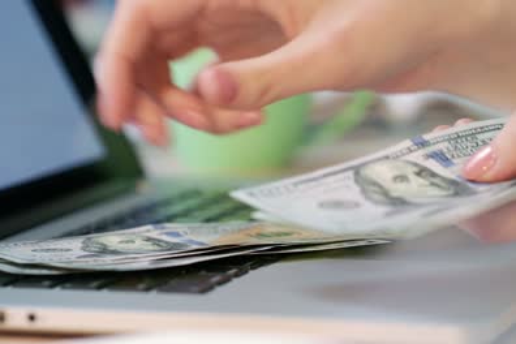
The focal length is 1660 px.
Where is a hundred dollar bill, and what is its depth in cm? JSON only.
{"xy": [151, 241], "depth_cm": 62.0}
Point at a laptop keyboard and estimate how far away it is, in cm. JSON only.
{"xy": [141, 279], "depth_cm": 57.4}
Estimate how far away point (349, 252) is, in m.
0.62
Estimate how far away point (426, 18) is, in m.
0.64
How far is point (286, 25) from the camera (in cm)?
69.6
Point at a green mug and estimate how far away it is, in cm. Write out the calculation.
Pixel: (257, 140)
Edges: (171, 134), (358, 121)
Apparent size = √((358 - 171)² + (134 - 121)²) = 187 px
True size ≈ 10.7 cm
Distance = focal length · true size / apparent size = 1660 · 10.7 / 187 = 95.0 cm
